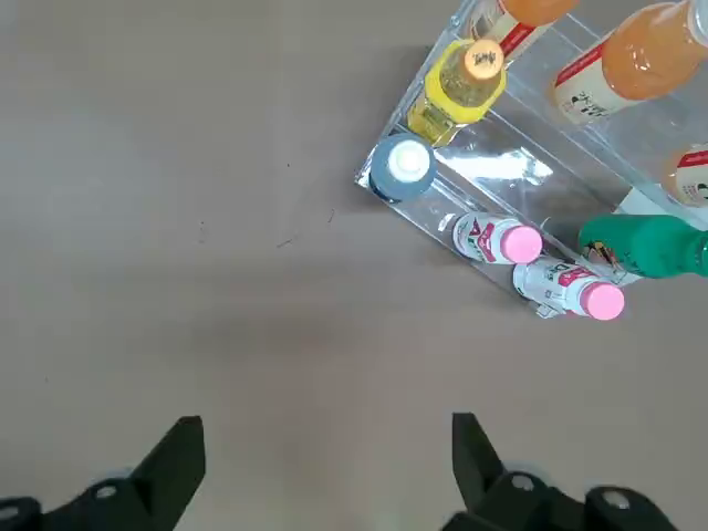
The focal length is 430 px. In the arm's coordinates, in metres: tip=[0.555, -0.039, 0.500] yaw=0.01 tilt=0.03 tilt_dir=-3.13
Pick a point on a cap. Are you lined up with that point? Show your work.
Cap: at (601, 299)
Spot straight below the gripper: (359, 265)
Offset right in the image ≈ 0.258 m
Offset up in the image ≈ -0.015 m
Image right, in the arm's axes = (cos(yaw), sin(yaw)) = (cos(0.01), sin(0.01)) = (1.000, 0.010)
Image up, in the arm's axes = (-sin(yaw), cos(yaw)) = (-0.010, 1.000)
Move = offset right * image right + offset up * image up = 0.258 * (1.000, 0.010) + (-0.015) * (-0.010, 1.000) = (0.258, -0.012) m
Goal = tip + move = (0.555, -0.039) + (0.258, -0.012) = (0.813, -0.051) m
Distance to move = sqrt(0.258^2 + (-0.012)^2) = 0.258 m
Lined up (within 0.02 m)? 0.258 >= 0.02, so no
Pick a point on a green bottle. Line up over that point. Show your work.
Green bottle: at (647, 246)
Spot straight below the gripper: (359, 265)
Offset right in the image ≈ 0.287 m
Offset up in the image ≈ 0.043 m
Image right, in the arm's axes = (cos(yaw), sin(yaw)) = (cos(0.01), sin(0.01)) = (1.000, 0.010)
Image up, in the arm's axes = (-sin(yaw), cos(yaw)) = (-0.010, 1.000)
Move = offset right * image right + offset up * image up = 0.287 * (1.000, 0.010) + 0.043 * (-0.010, 1.000) = (0.287, 0.046) m
Goal = tip + move = (0.555, -0.039) + (0.287, 0.046) = (0.842, 0.007) m
Distance to move = sqrt(0.287^2 + 0.046^2) = 0.291 m
Lined up before the move (within 0.02 m)? 0.291 >= 0.02, so no
